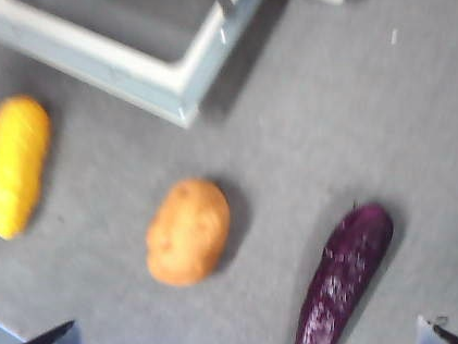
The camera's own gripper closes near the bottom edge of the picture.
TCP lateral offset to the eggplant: Right 7 cm
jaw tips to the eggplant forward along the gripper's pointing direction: 22 cm
